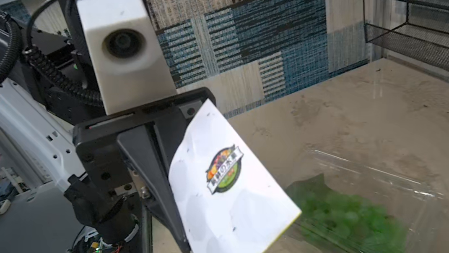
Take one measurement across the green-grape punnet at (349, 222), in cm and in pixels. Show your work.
Actual size ≈ 8.0 cm
Edge pixels: (333, 251), (364, 199)
Size in the image = sqrt((364 - 333)^2 + (251 - 199)^2) = 61 px
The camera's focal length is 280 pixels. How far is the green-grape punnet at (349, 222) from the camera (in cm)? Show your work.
Distance from the camera = focal length * actual size / size in the image = 280 * 8.0 / 61 = 36.7 cm
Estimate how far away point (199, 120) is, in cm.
15.2
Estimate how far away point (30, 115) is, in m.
0.415
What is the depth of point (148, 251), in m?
0.500
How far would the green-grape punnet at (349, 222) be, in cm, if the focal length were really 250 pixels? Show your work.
Distance from the camera = focal length * actual size / size in the image = 250 * 8.0 / 61 = 32.8 cm
